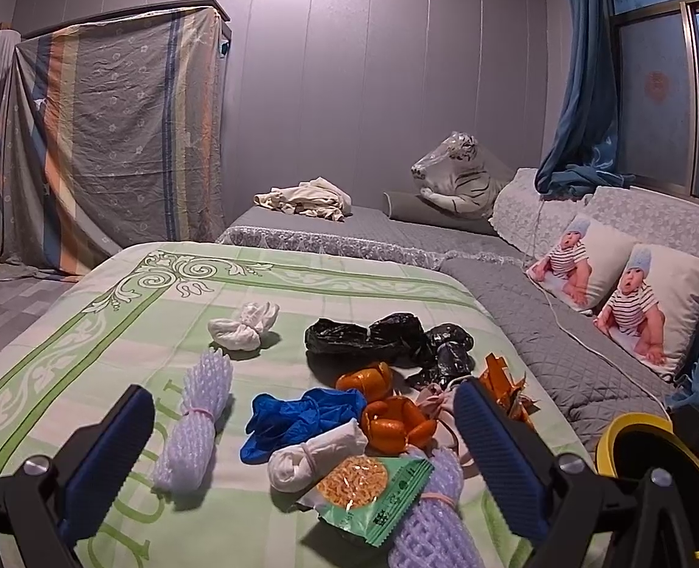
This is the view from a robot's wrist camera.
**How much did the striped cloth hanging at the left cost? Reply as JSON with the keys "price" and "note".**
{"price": null, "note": "The photo can't tell what the striped cloth cost."}

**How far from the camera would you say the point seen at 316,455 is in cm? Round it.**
26 centimeters.

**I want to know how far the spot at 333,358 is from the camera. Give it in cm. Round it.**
46 centimeters.

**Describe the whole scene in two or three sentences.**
A gripper with two dark jaws reaches over a bed with a green and white patterned cover, where crumpled wrappings, foam netting, orange pieces and a food packet lie scattered. Behind it are grey quilted seating with cushions, a grey panelled wall and a striped cloth hanging at the left. A blue curtain hangs by a window at the right.

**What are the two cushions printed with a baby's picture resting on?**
The grey quilted seating

